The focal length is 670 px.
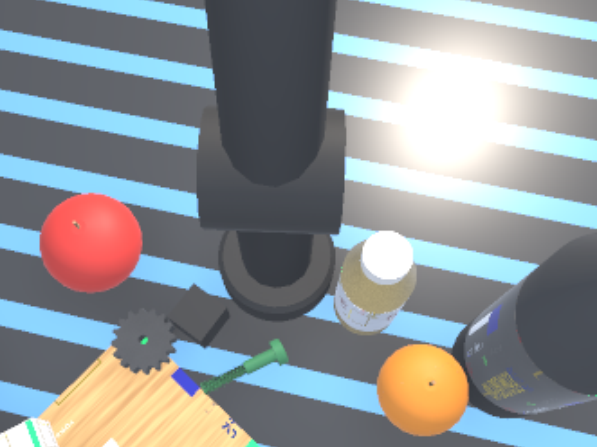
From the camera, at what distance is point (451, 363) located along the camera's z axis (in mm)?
456

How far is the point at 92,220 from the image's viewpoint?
46.7 centimetres

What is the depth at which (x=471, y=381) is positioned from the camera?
463 millimetres

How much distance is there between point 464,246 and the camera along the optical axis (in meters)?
0.537

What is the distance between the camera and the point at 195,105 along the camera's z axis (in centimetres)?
57.7

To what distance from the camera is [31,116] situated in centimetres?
57.0

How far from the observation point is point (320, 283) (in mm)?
487

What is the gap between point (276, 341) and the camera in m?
0.488

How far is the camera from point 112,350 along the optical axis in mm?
500
